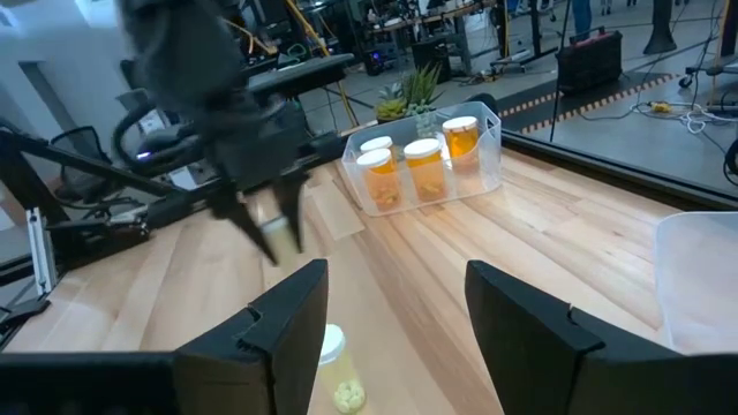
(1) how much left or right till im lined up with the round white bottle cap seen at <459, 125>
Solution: right: 4.5 in
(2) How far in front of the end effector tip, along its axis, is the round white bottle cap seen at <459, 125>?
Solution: 16.3 in
